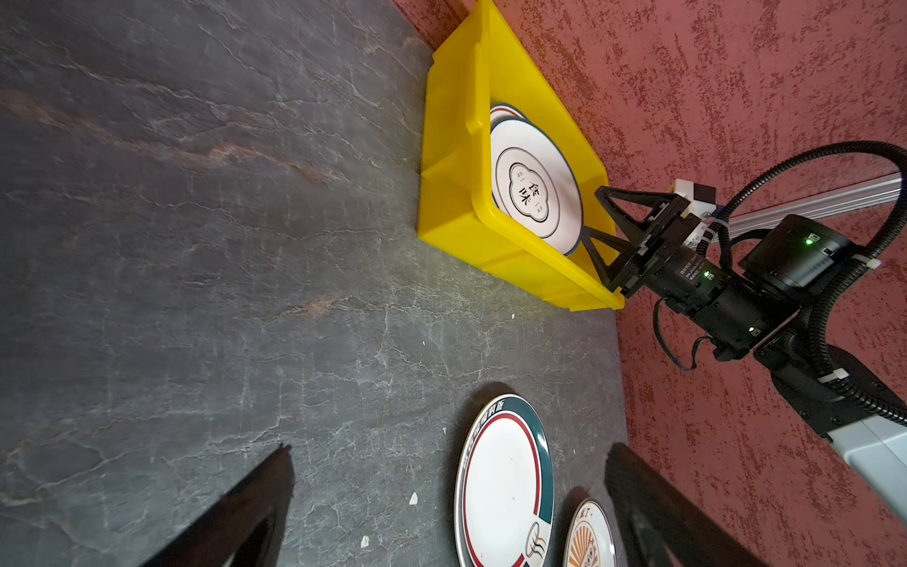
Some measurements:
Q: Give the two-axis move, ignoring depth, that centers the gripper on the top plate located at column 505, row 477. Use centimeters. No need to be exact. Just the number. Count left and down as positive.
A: -6, 25
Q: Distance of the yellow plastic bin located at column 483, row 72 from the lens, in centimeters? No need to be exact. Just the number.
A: 29
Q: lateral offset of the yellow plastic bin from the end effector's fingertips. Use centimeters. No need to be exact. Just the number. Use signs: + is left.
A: -3
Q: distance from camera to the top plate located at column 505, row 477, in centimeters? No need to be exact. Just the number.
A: 35
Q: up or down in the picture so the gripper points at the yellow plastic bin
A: up
